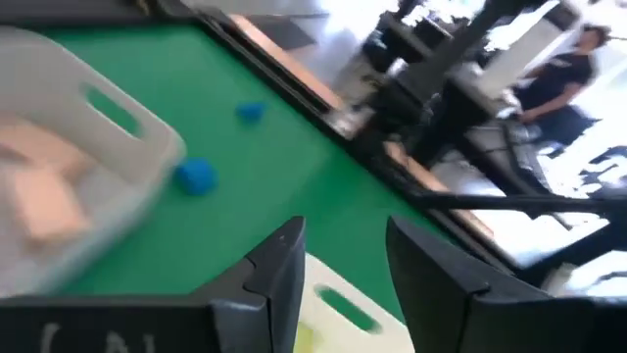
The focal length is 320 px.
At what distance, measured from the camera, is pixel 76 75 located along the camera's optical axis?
9.40 inches

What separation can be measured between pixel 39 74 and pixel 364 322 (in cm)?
32.9

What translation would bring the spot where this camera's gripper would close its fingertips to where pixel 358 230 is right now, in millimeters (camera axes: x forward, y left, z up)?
(314, -46, -49)

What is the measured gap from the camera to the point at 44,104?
249mm

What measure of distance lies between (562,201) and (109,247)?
55.7 centimetres

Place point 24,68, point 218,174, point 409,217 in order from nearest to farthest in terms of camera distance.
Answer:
1. point 24,68
2. point 218,174
3. point 409,217

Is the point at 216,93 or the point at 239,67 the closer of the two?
the point at 216,93

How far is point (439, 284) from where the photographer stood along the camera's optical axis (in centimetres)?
6.8

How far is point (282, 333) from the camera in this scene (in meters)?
0.07

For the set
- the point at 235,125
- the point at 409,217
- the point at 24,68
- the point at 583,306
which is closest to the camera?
the point at 583,306

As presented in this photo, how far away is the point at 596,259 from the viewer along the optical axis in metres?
0.46

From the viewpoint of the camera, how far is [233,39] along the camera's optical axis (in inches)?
22.21

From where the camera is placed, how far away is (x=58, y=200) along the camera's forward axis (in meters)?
0.21

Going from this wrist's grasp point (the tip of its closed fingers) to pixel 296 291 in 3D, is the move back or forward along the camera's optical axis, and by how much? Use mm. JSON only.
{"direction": "back", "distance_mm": 23}

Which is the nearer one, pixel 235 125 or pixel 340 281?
pixel 340 281

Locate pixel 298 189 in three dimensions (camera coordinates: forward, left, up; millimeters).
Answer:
(413, 23, -13)

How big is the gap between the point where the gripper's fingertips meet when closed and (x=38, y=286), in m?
0.19

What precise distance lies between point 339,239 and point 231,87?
0.921 ft

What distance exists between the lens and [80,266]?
8.65 inches

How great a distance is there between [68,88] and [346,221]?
0.32 metres

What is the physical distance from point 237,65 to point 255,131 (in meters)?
0.17

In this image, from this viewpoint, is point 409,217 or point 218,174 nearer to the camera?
point 218,174

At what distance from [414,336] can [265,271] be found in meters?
0.05

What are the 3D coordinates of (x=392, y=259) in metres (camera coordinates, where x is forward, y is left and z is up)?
(0.097, -0.023, -0.024)

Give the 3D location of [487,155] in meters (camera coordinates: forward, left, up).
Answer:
(0.815, -0.443, 0.063)

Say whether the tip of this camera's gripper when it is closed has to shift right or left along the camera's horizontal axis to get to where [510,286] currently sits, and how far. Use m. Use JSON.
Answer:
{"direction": "right", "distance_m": 0.027}

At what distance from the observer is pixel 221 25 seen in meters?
0.57
